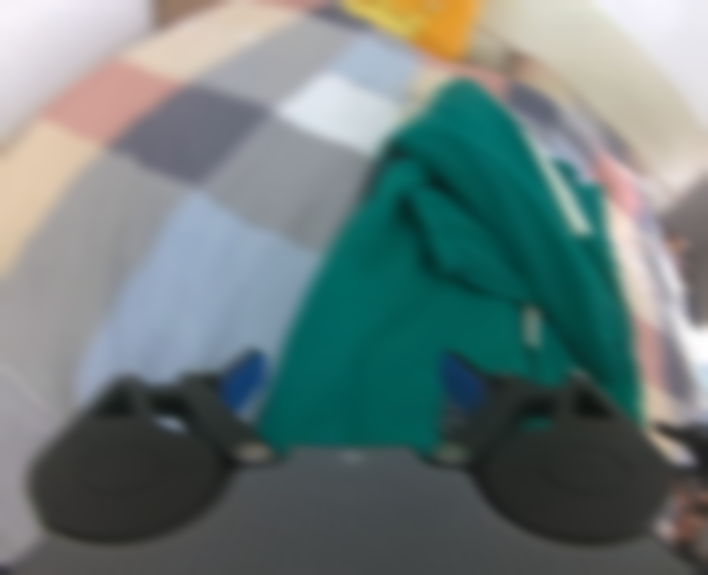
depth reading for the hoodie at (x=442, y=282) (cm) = 34.7
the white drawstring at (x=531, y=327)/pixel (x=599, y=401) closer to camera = pixel (x=599, y=401)
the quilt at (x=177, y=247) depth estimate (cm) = 27.6
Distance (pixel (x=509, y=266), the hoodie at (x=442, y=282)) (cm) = 10.4
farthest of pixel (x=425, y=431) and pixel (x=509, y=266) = pixel (x=509, y=266)
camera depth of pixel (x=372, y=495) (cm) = 4.9
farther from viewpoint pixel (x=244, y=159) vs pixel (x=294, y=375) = pixel (x=244, y=159)
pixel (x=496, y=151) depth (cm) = 40.2
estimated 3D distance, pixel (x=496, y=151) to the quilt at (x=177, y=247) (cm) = 40.6
